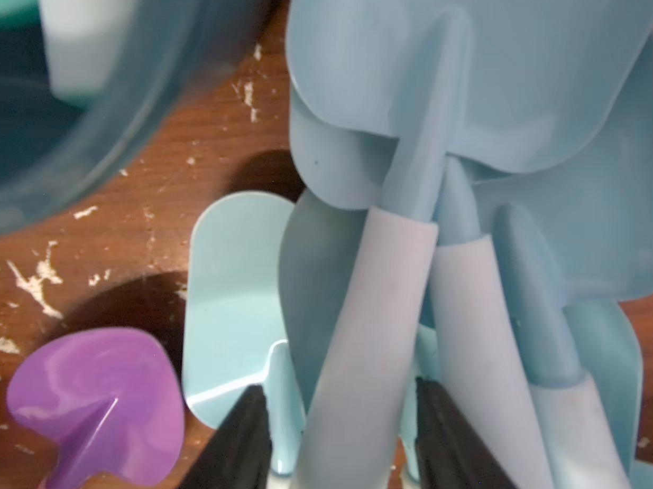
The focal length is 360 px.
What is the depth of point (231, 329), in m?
0.138
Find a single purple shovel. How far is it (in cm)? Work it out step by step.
Position in the image: (97, 395)
Opposite edges: (78, 332), (112, 474)
Apparent size = √((112 - 78)² + (474 - 332)²) = 146 px
Actual size ≈ 6.5 cm
Depth = focal length × actual size / apparent size = 360 × 6.5 / 146 = 16.0 cm
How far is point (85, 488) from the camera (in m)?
0.169
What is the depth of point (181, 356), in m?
0.145
